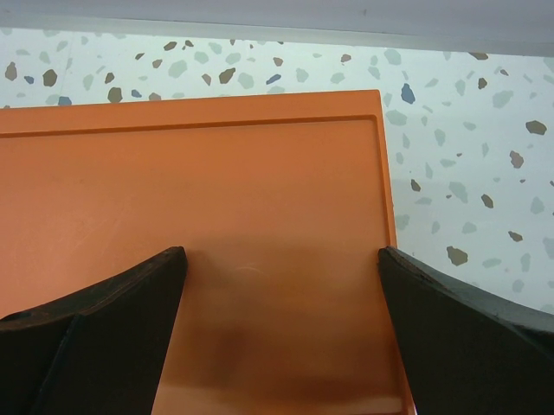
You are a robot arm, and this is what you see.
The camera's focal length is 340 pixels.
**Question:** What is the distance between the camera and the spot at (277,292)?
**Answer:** 147 millimeters

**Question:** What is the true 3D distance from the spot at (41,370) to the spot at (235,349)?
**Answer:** 86 millimeters

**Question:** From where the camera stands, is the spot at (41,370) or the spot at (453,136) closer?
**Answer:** the spot at (41,370)

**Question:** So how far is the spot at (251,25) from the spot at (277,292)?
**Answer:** 303 millimeters

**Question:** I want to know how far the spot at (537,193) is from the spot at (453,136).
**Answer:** 90 millimeters

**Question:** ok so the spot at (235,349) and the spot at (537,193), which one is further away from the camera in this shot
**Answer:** the spot at (537,193)

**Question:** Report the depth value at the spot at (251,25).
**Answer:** 346 millimeters

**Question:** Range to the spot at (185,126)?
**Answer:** 163 millimeters

